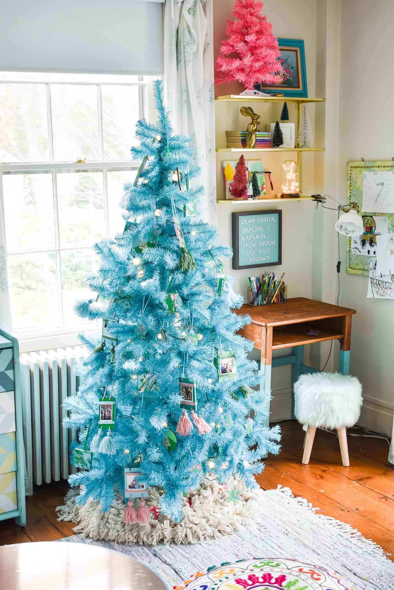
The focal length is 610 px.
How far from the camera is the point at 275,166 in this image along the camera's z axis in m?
3.66

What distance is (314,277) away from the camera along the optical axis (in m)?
3.94

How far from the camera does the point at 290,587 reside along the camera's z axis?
2.19m

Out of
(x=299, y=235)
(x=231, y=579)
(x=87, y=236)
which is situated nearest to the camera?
(x=231, y=579)

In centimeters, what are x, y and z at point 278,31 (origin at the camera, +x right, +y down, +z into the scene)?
(47, -153, 355)

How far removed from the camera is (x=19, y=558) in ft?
5.58

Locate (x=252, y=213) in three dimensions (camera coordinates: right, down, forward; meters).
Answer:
(0.32, -0.48, 3.58)

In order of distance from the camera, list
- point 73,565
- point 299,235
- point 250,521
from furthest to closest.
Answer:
point 299,235 → point 250,521 → point 73,565

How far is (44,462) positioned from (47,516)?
0.29 meters

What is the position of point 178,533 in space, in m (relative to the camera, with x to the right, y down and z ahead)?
(-0.08, 0.99, 2.55)

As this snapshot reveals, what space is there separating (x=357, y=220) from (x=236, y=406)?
4.28 feet

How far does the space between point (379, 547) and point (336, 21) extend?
2.90 meters

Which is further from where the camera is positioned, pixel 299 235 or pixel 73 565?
pixel 299 235

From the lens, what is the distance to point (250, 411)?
3674 millimetres

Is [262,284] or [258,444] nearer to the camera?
[258,444]

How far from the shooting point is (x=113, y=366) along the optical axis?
2617 millimetres

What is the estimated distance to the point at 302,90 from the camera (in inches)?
143

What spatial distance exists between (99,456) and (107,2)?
2.10 m

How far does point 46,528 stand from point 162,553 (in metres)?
0.56

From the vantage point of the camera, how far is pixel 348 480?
3105 mm

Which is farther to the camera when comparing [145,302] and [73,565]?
[145,302]

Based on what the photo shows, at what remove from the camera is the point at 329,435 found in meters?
3.70

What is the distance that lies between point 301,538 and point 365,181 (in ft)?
6.72
